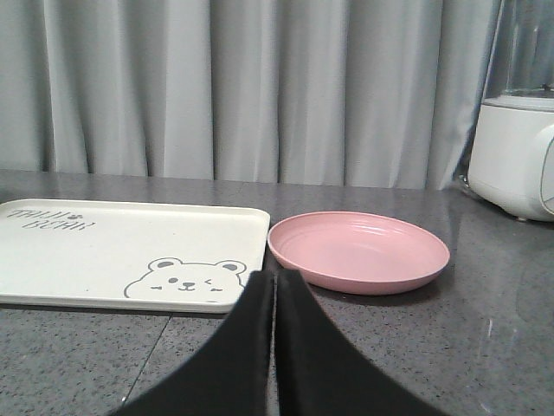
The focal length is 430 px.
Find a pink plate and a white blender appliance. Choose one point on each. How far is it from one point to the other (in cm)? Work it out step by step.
Pink plate: pixel (358, 253), depth ≈ 50.7 cm
White blender appliance: pixel (511, 173), depth ≈ 64.5 cm
Difference across the image ≈ 27.3 cm
Depth difference = 64.5 − 50.7 = 13.8 cm
Straight-line distance = √(difference across the image² + depth difference²) = √(27.3² + 13.8²) = 30.6 cm
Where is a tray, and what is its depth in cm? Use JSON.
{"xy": [72, 253], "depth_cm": 49.0}
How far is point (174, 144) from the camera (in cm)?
83.7
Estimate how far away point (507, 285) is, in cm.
45.8
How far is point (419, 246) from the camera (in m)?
0.50
